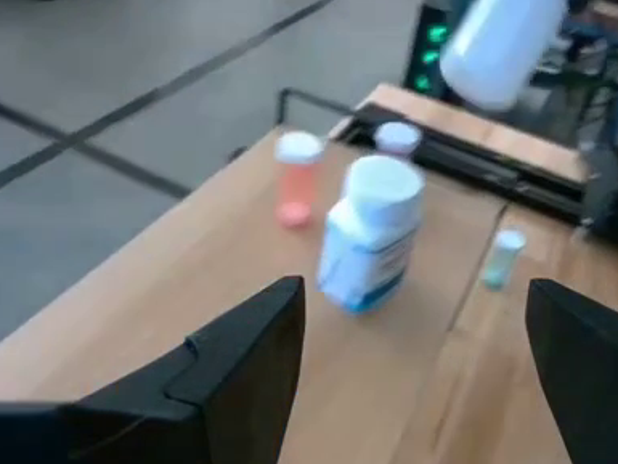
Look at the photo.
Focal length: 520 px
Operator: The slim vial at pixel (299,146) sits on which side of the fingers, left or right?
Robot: Pretty sure it's left.
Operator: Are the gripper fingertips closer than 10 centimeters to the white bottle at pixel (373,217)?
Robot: Nope
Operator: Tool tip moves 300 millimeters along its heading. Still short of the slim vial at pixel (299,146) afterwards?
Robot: Nope
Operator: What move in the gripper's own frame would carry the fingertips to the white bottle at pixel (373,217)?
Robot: You'd move 1.4 centimeters left, 3.8 centimeters down and 15.4 centimeters forward.
